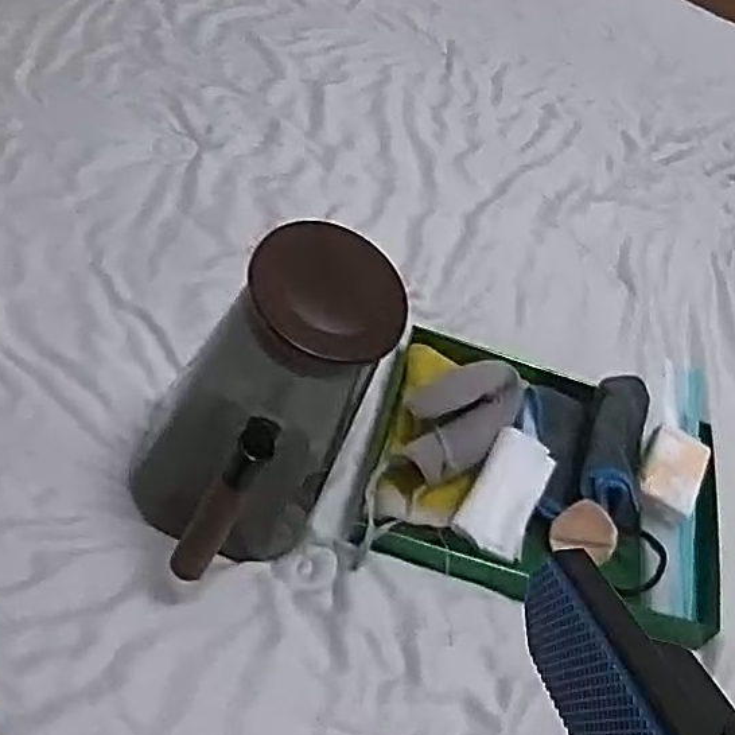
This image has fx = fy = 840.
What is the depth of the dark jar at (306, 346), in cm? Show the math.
Actual size ≈ 18.6 cm
Endpoints: (195, 541), (368, 240)
Size in pixels = √((368 - 195)² + (541 - 240)²) = 347 px
Depth = focal length · actual size / size in pixels = 840 · 18.6 / 347 = 45.0 cm
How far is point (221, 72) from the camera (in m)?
0.959
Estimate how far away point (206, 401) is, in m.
0.474
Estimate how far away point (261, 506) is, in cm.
48.7
